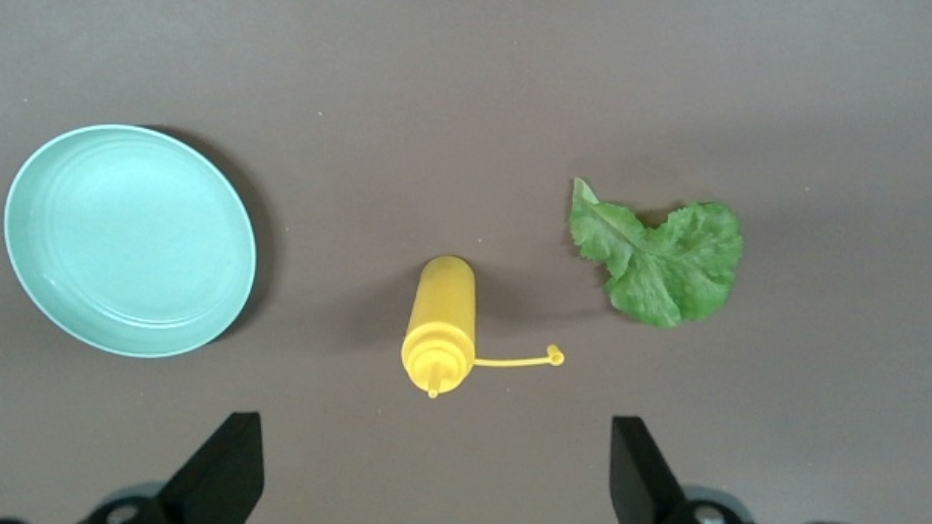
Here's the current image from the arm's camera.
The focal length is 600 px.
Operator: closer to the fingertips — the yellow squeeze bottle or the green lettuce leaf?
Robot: yellow squeeze bottle
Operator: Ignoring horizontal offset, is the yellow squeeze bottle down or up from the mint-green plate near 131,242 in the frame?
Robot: down
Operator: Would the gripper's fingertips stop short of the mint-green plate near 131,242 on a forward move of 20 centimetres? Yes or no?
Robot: yes
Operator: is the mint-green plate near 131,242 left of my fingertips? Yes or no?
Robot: yes
